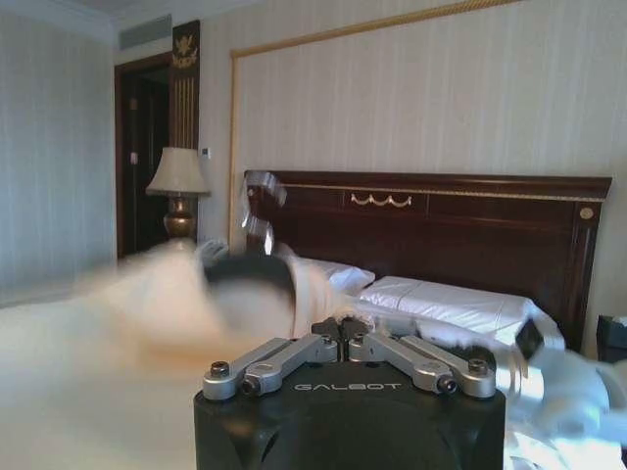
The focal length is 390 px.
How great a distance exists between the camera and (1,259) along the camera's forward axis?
2.968 metres

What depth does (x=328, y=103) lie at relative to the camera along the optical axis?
2251mm

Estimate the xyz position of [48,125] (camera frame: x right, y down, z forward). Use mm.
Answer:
(-2189, -935, 3133)

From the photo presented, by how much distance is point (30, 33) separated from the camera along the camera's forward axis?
2967 millimetres

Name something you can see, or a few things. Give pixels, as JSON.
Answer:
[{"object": "shirt", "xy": [148, 293]}]

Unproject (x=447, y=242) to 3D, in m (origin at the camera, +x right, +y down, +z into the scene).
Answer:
(0.644, 0.013, 1.888)

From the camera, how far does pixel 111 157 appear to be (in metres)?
3.574

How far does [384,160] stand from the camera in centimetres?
208.6

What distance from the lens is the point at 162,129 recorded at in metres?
3.621

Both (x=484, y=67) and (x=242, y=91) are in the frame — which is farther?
(x=242, y=91)

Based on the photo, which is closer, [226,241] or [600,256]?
[600,256]

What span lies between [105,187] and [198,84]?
1.450 metres

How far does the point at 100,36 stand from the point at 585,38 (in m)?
3.639

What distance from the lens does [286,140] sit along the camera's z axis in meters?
2.442

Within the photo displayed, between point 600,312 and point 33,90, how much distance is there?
3.986 meters

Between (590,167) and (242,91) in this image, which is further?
(242,91)

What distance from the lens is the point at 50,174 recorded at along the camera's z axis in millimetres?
3185

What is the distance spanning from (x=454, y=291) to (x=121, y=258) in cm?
315.7
